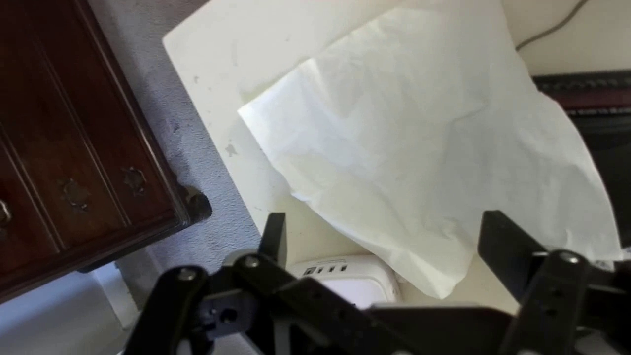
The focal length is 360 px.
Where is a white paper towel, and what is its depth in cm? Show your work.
Pixel: (412, 136)
Edge pixels: (342, 232), (555, 103)
Apparent span = sqrt((555 - 342)^2 + (232 - 103)^2) = 249 px
Physical span: about 17.6 cm
Depth = focal length * physical span / apparent span = 360 * 17.6 / 249 = 25.4 cm
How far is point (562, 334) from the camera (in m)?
0.076
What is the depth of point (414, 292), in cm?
30.1
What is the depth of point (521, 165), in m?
0.257
